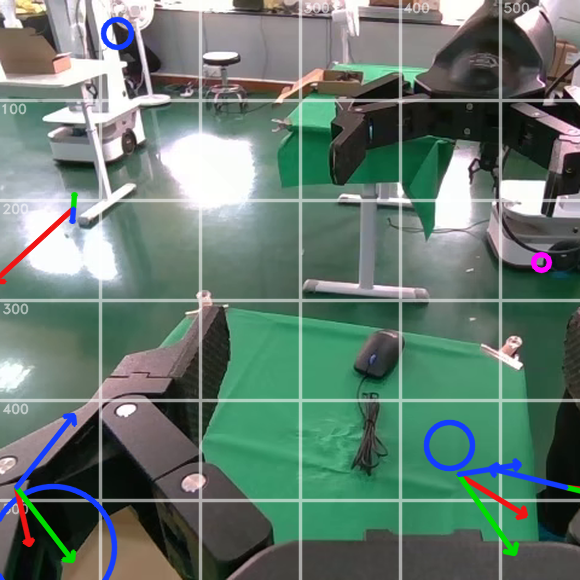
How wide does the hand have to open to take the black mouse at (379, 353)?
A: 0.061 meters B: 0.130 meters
A
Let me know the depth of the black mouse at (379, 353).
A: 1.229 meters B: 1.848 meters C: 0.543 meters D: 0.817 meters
D
